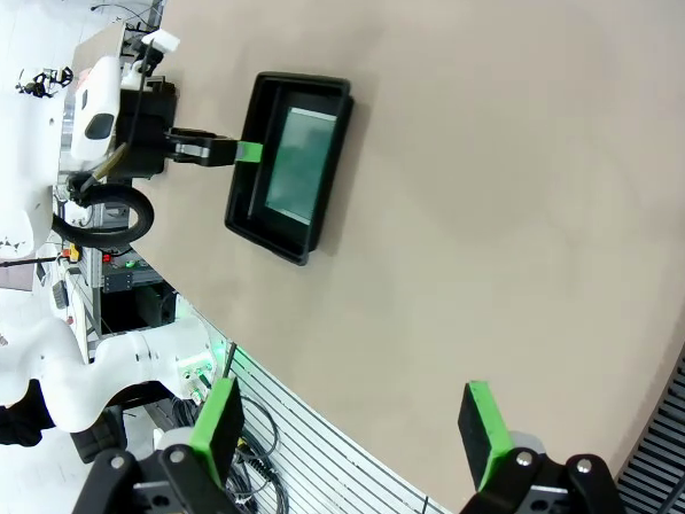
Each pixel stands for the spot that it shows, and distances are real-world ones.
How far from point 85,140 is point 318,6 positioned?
0.973 ft

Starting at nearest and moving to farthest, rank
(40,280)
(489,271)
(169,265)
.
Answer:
(489,271) → (169,265) → (40,280)

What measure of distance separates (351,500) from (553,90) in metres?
0.68

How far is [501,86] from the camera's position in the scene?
0.972 ft

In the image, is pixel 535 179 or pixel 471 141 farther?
pixel 471 141

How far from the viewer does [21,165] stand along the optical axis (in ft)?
0.90

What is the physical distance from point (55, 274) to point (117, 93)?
93.45 inches

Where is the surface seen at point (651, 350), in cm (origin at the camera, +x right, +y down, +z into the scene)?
(22.3, 6.5, 23.2)

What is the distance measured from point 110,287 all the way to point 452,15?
1.92m

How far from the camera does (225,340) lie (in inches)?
32.92

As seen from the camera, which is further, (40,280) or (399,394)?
(40,280)

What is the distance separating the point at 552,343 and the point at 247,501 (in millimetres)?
862

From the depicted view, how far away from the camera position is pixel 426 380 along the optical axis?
36.4cm

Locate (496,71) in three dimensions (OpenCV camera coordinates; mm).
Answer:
(125, -153, 298)

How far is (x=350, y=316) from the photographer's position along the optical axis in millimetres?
421

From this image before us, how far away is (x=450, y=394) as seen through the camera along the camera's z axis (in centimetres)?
34.8

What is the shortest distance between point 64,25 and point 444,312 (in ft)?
11.39

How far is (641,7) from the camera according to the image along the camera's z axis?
207mm

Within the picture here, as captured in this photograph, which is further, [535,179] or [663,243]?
[535,179]

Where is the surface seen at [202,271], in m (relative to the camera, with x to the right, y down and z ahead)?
(-0.219, 0.021, 0.618)

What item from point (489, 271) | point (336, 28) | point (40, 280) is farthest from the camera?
point (40, 280)

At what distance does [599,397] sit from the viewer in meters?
0.26

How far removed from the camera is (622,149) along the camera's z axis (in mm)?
240
